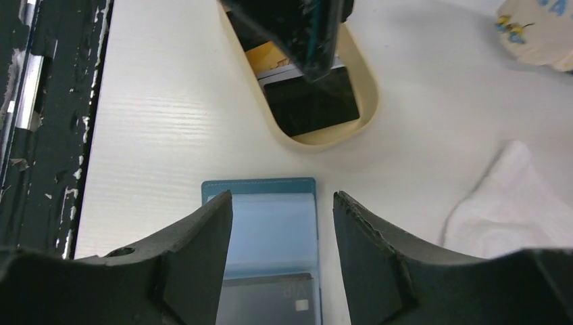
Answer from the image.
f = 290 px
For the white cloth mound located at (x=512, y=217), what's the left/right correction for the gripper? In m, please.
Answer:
right by 0.220
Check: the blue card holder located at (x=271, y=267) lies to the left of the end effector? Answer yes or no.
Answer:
yes
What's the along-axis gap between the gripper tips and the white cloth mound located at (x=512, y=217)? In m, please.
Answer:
0.054
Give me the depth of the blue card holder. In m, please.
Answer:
0.253
